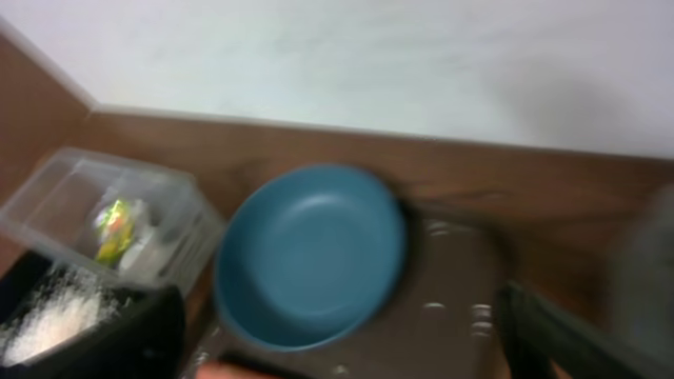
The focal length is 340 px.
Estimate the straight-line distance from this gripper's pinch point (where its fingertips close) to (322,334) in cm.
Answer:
25.1

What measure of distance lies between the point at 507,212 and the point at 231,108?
1.460ft

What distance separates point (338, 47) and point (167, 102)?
0.413 meters

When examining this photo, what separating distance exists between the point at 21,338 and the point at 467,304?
1.881 feet

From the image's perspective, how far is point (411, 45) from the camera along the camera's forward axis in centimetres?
34.0

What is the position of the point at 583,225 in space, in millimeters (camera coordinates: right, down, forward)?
(238, 36, 322)

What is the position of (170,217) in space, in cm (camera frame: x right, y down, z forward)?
(-17.6, 3.2, 36.6)

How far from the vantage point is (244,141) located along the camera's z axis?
553mm

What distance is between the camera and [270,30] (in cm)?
39.5

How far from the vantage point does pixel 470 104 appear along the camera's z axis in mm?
371

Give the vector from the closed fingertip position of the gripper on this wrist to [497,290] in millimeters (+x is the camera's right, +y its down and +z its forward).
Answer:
(151, 59, 218)

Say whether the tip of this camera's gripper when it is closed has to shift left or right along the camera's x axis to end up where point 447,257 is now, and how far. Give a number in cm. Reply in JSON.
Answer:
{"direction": "right", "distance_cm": 11.5}

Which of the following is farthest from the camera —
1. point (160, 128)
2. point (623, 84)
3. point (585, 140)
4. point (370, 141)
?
point (160, 128)

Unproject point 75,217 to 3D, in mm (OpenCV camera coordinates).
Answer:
(-424, 48, 556)

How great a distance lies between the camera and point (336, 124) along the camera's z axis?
49.5cm

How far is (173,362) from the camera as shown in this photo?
9.0 centimetres

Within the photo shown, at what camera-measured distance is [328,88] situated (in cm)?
44.0

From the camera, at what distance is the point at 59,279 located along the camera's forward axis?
0.502 m

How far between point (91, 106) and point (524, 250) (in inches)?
36.10

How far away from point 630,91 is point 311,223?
0.331 metres

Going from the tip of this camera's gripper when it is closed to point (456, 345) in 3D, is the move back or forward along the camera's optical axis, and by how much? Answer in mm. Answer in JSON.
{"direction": "forward", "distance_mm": 203}

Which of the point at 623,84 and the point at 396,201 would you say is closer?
the point at 623,84

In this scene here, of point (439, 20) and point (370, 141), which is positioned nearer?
point (439, 20)

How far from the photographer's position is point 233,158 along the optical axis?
54.0 centimetres

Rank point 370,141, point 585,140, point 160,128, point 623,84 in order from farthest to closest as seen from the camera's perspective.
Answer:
point 160,128 > point 370,141 > point 585,140 > point 623,84

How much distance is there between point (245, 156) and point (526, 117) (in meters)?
0.382
